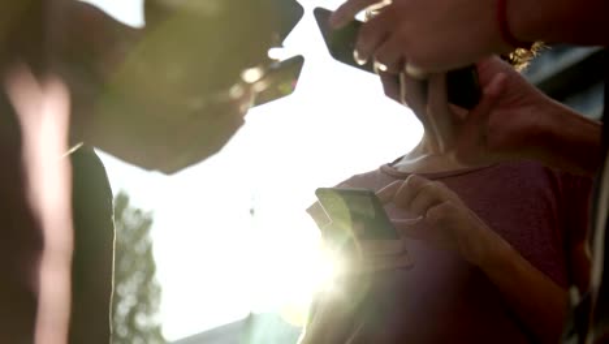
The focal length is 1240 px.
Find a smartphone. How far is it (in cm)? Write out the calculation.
Position in the image: (346, 47)
Endpoints: (319, 29), (480, 95)
Span in pixels = √((480 − 319)² + (95 − 29)²) = 174 px
Physical span ≈ 13.5 cm
Depth = focal length × physical span / span in pixels = 1240 × 13.5 / 174 = 96.2 cm
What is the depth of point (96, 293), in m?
0.945
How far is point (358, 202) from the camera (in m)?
1.135
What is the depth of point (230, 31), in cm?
84.2
